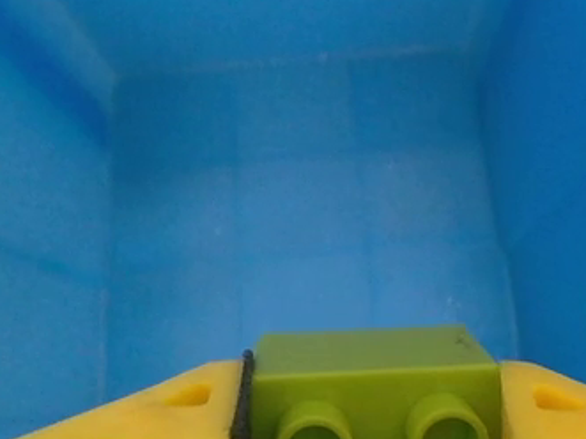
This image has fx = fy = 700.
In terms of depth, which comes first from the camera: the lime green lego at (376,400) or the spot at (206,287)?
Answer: The lime green lego at (376,400).
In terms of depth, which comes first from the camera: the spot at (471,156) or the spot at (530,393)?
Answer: The spot at (530,393).
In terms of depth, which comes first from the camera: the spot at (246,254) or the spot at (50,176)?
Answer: The spot at (50,176).
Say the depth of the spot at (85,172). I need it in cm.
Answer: 21.9 cm.
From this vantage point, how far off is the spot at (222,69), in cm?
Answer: 24.2 cm.
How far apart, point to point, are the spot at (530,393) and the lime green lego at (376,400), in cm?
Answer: 1.8 cm.
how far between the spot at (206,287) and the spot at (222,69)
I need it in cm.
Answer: 7.5 cm.
